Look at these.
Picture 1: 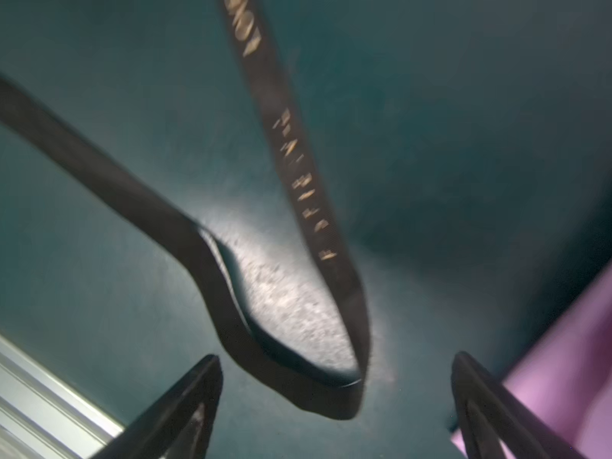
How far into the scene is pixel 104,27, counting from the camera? ~18.4 centimeters
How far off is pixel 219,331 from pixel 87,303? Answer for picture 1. ~10.0 centimeters
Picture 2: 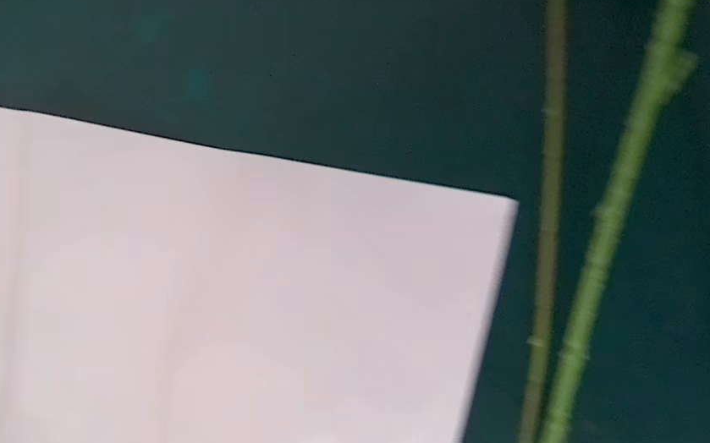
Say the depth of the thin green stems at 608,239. ~21.7 centimeters
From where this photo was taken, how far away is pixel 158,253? ~28.1 centimeters
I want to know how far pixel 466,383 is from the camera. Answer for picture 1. ~8.8 centimeters
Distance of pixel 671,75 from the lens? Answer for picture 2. ~21.9 centimeters
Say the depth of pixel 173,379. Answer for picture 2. ~26.9 centimeters
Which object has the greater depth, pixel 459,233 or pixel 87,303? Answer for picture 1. pixel 87,303
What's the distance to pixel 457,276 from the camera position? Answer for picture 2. ~23.2 centimeters
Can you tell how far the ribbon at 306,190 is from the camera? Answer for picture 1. ~16.8 centimeters
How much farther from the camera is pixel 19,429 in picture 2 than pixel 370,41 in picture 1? 14.7 centimeters
